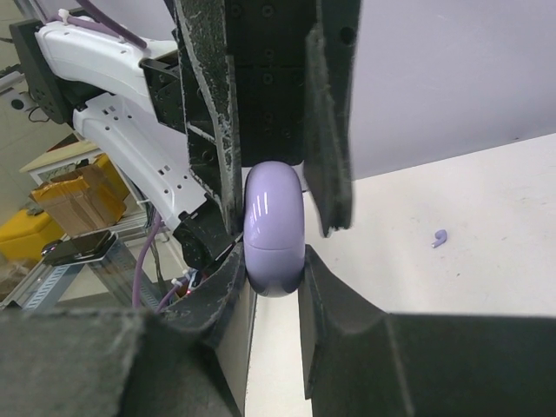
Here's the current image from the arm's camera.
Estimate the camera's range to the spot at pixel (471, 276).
41.5 centimetres.
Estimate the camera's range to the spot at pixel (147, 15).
60.4 centimetres.
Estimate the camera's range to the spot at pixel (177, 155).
75.8 centimetres.
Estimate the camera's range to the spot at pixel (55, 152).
202.5 centimetres.
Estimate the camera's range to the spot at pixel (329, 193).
11.2 centimetres.
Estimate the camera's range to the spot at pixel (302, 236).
10.9 centimetres.
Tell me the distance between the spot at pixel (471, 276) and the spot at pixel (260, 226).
40.3 centimetres.
